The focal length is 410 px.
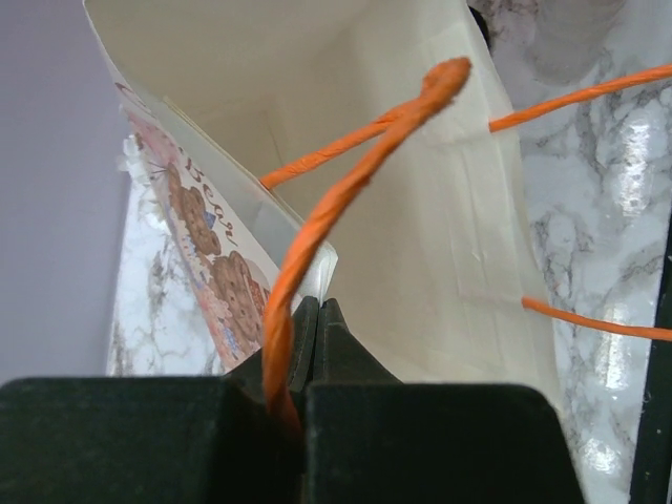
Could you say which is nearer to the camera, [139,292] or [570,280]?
[570,280]

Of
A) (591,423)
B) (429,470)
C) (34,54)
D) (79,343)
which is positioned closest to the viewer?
(429,470)

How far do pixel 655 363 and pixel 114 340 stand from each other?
28.13 inches

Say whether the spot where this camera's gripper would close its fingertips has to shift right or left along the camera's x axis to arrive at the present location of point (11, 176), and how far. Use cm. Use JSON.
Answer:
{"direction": "left", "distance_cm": 39.9}

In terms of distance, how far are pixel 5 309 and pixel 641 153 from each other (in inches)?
29.77

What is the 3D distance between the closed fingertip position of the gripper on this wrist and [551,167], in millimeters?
389

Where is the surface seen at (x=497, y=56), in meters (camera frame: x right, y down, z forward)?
(0.179, -0.228, 0.462)

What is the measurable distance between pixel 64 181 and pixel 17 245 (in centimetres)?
10.5

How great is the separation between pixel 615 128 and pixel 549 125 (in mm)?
62

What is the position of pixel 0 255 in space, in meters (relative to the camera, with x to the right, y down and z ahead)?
(-0.420, -0.002, 0.505)

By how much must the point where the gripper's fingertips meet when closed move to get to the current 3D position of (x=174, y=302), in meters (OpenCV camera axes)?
(-0.238, 0.050, 0.462)

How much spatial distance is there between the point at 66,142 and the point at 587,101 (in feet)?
2.127

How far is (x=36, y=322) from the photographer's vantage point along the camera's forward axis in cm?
55.5

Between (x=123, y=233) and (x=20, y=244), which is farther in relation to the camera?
(x=123, y=233)

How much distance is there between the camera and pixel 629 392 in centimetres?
40.4

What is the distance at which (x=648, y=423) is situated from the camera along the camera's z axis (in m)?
0.398

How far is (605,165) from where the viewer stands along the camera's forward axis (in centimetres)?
41.9

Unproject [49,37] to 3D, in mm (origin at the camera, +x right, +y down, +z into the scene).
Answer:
(-370, -282, 522)

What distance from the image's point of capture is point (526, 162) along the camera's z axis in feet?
1.460

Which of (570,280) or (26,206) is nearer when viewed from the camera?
(570,280)

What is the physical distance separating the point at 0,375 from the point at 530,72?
2.434ft

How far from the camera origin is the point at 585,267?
0.422m

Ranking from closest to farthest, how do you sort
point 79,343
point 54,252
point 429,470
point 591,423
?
point 429,470 → point 591,423 → point 54,252 → point 79,343

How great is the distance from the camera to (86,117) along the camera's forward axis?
22.80 inches

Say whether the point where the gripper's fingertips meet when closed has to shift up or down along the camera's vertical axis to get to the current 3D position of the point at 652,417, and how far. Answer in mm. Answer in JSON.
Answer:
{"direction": "down", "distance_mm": 138}

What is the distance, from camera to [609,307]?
41.3cm

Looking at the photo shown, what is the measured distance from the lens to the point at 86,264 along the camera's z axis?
0.611 meters
